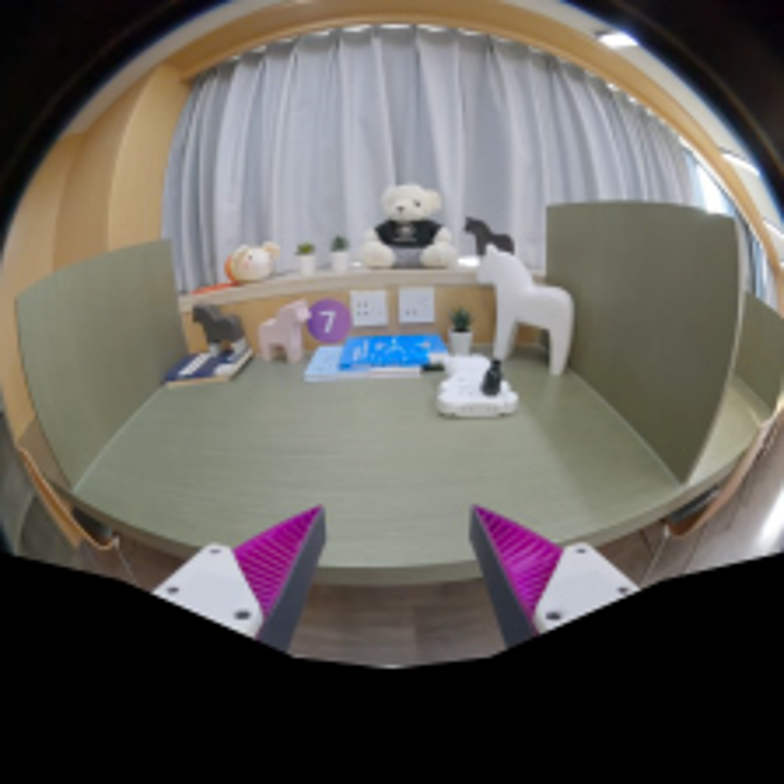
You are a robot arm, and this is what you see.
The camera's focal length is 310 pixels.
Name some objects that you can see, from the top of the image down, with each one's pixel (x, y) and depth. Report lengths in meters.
- black horse figurine: [477, 229]; 0.718 m
- white teddy bear: [407, 239]; 0.725 m
- small potted plant: [341, 250]; 0.753 m
- small potted plant: [306, 253]; 0.789 m
- orange and white plush toy: [246, 264]; 0.714 m
- white horse figurine: [519, 299]; 0.602 m
- white wall socket: [414, 302]; 0.728 m
- white wall socket: [369, 306]; 0.731 m
- purple round sign: [330, 320]; 0.748 m
- black horse figurine: [218, 327]; 0.674 m
- pink horse figurine: [285, 330]; 0.684 m
- small potted plant: [460, 337]; 0.702 m
- blue book: [362, 351]; 0.686 m
- blue book: [194, 369]; 0.659 m
- white game controller: [460, 393]; 0.481 m

